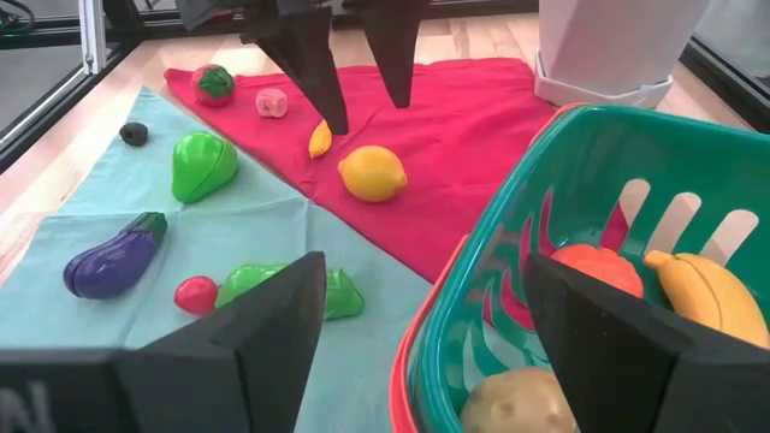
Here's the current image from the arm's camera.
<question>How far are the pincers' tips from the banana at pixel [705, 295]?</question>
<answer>7.2 inches</answer>
